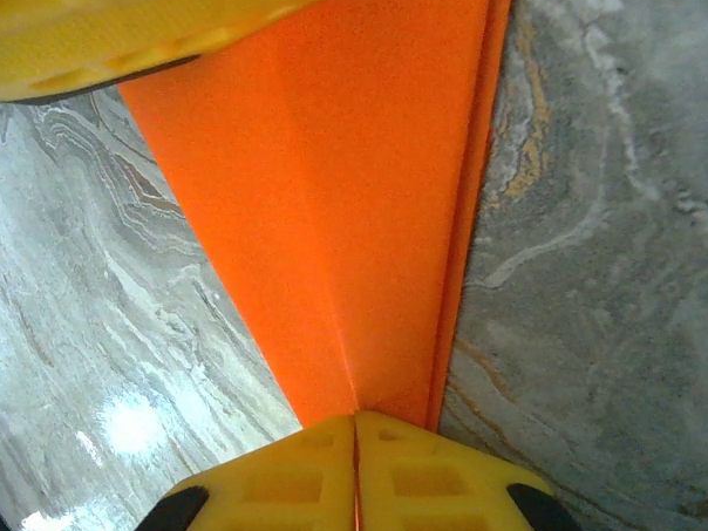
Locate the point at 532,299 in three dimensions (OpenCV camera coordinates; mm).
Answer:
(27, 5, 69)

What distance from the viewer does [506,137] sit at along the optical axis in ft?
0.216

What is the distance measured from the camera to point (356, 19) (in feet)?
0.228

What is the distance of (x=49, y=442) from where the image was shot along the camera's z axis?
209 millimetres

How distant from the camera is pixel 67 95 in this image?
0.279 feet

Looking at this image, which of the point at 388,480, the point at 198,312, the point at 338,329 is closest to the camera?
the point at 388,480

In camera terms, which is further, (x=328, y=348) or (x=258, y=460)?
(x=328, y=348)

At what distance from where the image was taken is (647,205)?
2.27 inches

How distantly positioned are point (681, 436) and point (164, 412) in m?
0.132

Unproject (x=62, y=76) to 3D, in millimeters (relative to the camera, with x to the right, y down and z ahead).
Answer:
(-47, -30, 73)

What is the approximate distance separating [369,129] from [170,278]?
0.076 m

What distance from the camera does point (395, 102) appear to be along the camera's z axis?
0.070 metres

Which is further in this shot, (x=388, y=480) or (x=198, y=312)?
(x=198, y=312)

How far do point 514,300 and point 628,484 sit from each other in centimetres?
3.1

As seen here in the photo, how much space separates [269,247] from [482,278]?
1.75 inches

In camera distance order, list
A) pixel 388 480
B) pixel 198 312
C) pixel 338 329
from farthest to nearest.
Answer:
pixel 198 312, pixel 338 329, pixel 388 480

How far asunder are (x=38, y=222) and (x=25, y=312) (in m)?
0.050

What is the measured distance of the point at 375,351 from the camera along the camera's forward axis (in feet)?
0.279

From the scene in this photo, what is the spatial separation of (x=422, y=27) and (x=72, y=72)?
5.4 cm

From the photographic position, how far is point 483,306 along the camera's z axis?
0.241ft

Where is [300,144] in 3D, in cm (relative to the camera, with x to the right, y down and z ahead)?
(-1.0, -2.2, 8.2)

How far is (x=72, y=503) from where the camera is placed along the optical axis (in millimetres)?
209

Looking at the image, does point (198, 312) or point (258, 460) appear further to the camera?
point (198, 312)
